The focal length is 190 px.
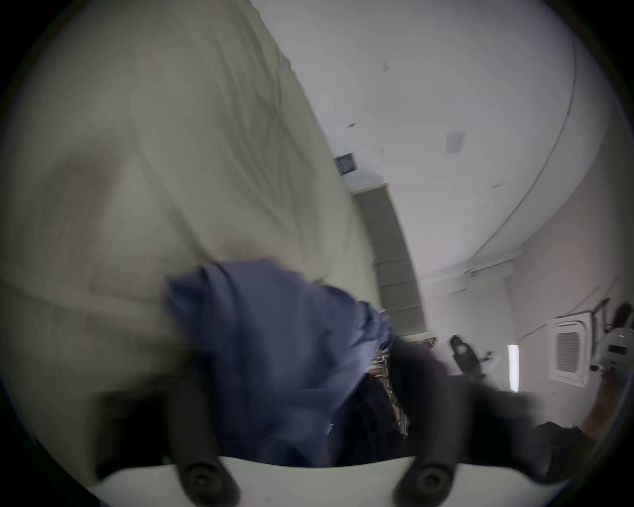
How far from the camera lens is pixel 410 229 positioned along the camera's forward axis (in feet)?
7.443

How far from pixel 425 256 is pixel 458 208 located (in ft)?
5.182

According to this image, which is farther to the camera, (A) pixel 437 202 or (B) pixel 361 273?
(A) pixel 437 202

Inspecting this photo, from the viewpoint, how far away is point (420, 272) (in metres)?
4.236

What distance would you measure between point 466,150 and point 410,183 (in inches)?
24.20

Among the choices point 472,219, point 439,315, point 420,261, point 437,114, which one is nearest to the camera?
point 437,114

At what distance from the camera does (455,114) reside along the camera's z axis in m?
0.801

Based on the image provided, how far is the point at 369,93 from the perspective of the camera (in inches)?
30.24

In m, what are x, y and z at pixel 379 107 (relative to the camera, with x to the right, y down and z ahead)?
(0.369, -0.868, 0.851)

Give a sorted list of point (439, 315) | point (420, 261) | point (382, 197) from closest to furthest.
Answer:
point (382, 197), point (420, 261), point (439, 315)

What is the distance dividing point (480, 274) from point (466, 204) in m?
3.854

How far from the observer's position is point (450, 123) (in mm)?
884

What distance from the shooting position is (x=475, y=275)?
409.9cm

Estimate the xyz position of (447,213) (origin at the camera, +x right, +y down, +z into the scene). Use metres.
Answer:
(1.622, -0.511, 1.932)

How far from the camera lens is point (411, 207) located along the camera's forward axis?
72.14 inches

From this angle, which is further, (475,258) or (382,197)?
(475,258)

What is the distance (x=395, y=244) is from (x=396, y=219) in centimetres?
20.6

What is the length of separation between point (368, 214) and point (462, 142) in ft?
3.342

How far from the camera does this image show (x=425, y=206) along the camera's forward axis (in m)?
1.813

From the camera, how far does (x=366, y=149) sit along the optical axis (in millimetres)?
1153

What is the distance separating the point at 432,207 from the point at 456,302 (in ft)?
12.597

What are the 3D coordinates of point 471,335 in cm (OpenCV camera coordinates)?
(414.2, 218.5, 359.5)

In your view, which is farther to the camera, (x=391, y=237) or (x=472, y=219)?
(x=472, y=219)
